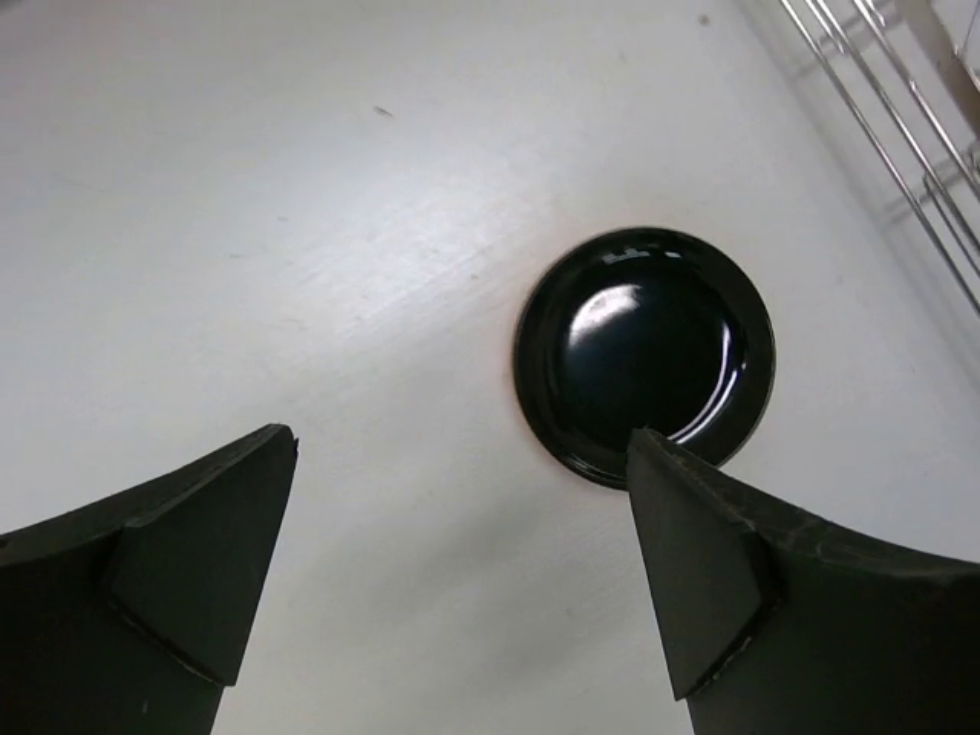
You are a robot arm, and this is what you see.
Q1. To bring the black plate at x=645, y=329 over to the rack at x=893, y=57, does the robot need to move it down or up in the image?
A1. up

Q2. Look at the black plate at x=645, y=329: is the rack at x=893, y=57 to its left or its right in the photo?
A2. right

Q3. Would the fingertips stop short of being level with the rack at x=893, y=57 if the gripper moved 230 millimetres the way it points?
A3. yep

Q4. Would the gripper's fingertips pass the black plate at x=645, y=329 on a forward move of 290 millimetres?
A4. yep

